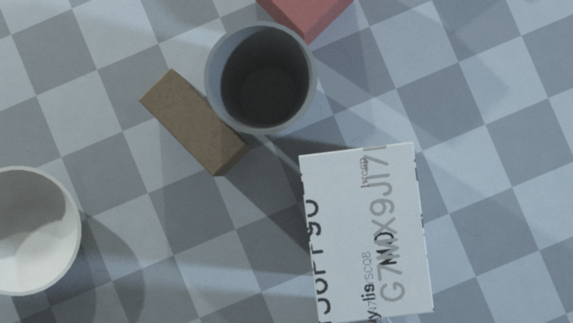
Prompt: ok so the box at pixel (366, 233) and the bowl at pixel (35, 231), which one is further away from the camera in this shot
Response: The bowl

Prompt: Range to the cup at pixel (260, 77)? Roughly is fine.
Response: 0.52 m

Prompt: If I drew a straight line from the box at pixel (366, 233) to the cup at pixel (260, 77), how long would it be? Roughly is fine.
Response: 0.21 m

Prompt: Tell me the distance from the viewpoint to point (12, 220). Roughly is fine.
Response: 0.52 m

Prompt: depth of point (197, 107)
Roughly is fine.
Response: 0.46 m

